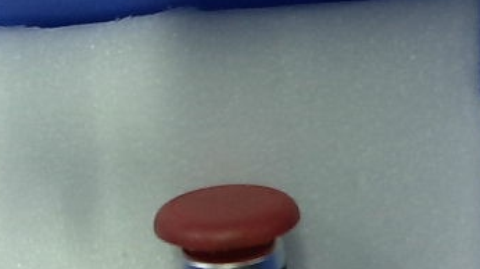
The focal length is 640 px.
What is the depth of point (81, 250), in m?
0.192
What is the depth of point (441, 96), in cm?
18.6
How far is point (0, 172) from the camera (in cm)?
19.1
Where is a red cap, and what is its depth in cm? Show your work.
Location: (232, 222)
Edges: (154, 223), (296, 223)
Apparent size = 296 - 154 = 142 px
Actual size: about 3.6 cm
Depth = focal length * actual size / apparent size = 640 * 3.6 / 142 = 16.2 cm
